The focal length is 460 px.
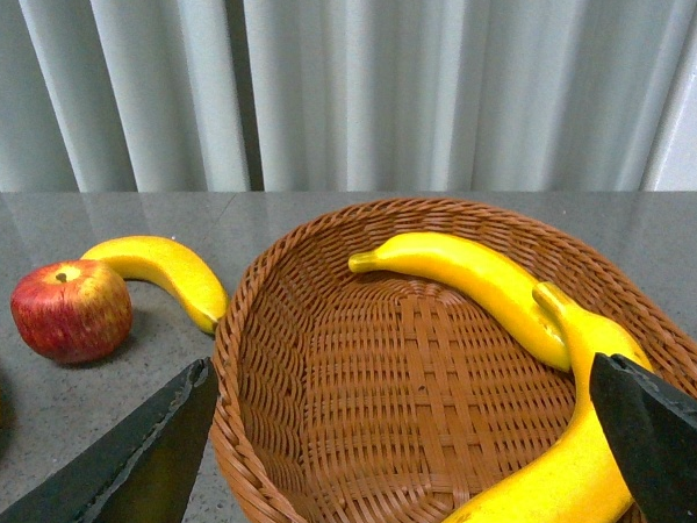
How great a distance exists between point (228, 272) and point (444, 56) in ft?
1.211

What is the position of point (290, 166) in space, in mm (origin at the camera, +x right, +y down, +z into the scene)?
(-79, -130, 636)

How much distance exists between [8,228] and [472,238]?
527 mm

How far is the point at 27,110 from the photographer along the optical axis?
24.37 inches

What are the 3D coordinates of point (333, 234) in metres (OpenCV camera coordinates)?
(-0.012, -0.023, 0.391)

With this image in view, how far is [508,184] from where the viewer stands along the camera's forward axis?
0.662 m

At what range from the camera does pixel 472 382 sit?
294 millimetres

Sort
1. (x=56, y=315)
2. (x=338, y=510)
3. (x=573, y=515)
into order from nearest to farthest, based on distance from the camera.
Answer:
1. (x=573, y=515)
2. (x=338, y=510)
3. (x=56, y=315)

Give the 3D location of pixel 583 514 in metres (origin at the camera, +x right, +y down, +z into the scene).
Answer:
(0.092, 0.099, 0.178)

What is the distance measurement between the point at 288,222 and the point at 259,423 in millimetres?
339

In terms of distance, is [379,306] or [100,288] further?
[379,306]

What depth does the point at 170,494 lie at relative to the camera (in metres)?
0.081

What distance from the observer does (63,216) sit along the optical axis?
0.570 metres

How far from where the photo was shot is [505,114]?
2.026 ft

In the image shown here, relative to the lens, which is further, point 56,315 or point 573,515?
point 56,315

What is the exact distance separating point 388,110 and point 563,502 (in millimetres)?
521

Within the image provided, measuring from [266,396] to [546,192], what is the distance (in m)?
0.525

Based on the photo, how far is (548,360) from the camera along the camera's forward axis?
294 millimetres

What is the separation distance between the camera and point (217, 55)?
21.86 inches

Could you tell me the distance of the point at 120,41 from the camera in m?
0.548

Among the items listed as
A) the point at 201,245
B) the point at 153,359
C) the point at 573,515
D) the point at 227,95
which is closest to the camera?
the point at 573,515

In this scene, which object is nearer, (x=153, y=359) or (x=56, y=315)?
(x=56, y=315)

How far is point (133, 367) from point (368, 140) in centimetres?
40.6
